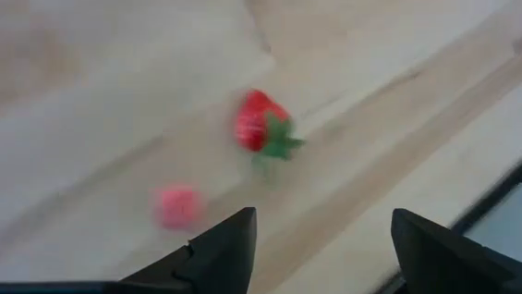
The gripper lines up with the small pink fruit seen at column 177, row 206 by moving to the left.
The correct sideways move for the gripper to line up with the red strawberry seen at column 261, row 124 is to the left.
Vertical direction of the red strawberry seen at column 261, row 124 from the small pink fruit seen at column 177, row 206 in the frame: up
